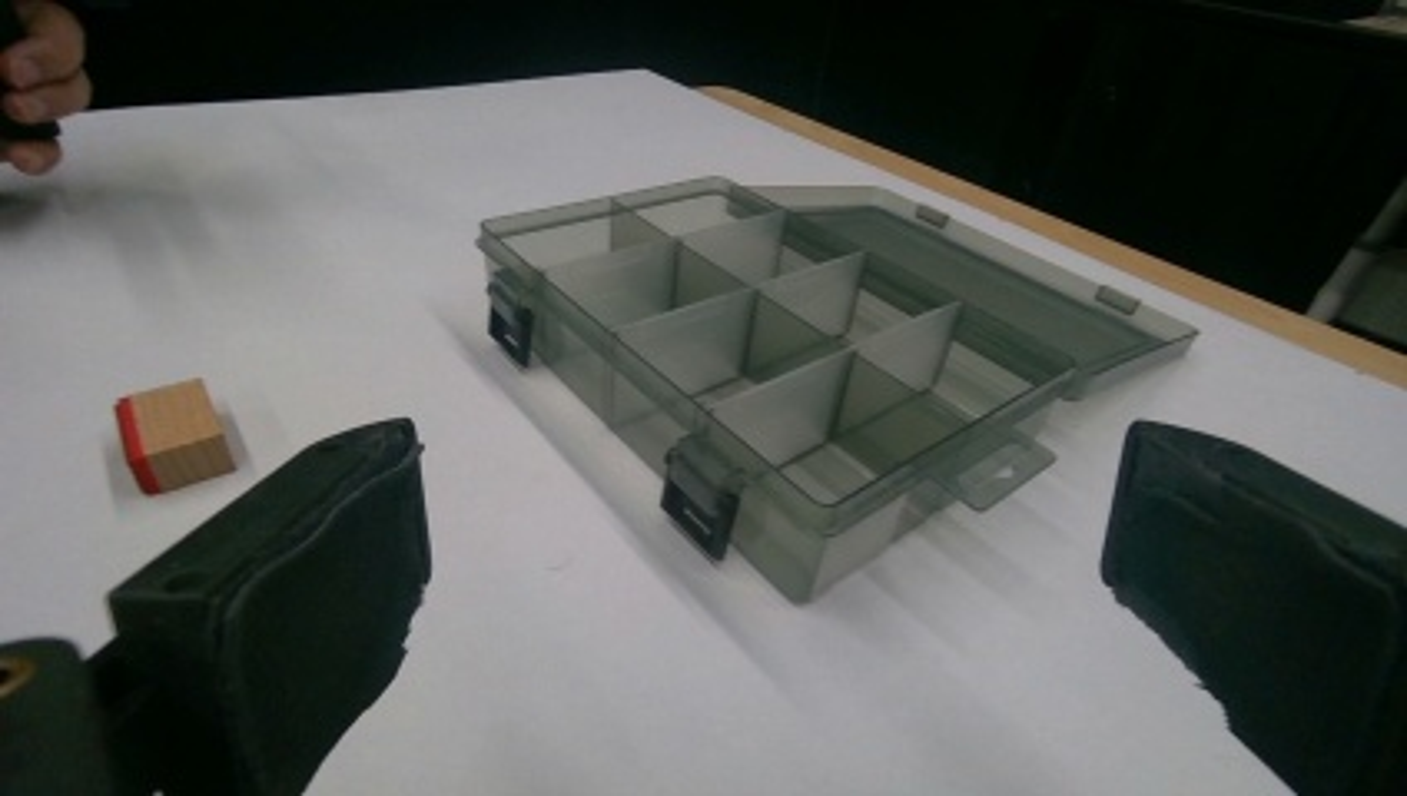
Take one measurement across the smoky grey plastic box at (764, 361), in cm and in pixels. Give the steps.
Actual span ≈ 21.4 cm
Edges: (483, 238), (1027, 477)
Span in pixels = √((1027 - 483)² + (477 - 238)²) = 594 px
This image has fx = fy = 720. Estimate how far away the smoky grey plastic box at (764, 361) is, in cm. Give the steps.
Depth = focal length · actual span / span in pixels = 720 · 21.4 / 594 = 25.9 cm
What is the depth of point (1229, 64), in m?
1.212
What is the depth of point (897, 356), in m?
0.261
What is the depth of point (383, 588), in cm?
7.6
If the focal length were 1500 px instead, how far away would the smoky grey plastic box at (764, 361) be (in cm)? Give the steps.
Depth = focal length · actual span / span in pixels = 1500 · 21.4 / 594 = 54.0 cm
